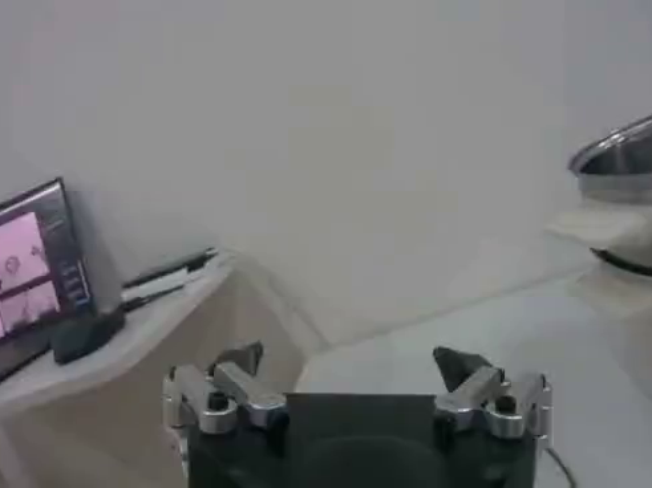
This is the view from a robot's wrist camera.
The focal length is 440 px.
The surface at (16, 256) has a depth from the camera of thirty-two inches.
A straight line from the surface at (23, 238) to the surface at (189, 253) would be twelve inches long.
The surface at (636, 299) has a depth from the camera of twelve inches.
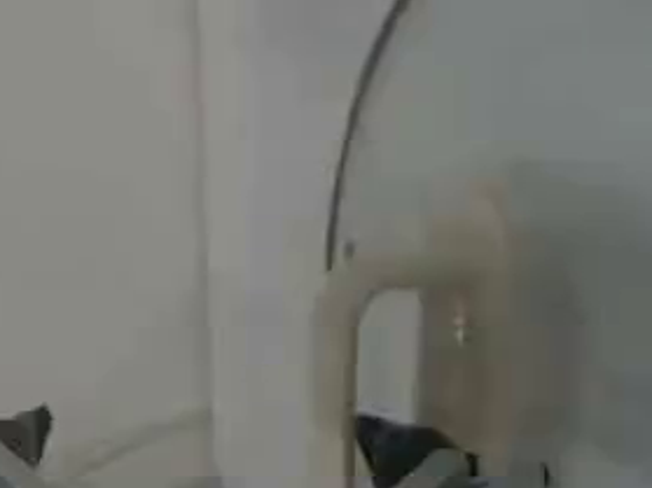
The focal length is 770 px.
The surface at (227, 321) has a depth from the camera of twenty-two inches.
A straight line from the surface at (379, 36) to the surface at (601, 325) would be six inches long.
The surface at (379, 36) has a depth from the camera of twelve inches.
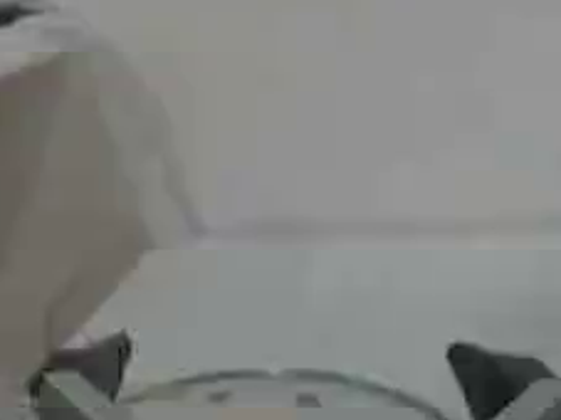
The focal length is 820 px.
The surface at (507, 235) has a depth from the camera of twenty-eight inches.
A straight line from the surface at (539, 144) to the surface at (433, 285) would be six inches long.
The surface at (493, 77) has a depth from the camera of twenty-seven inches.
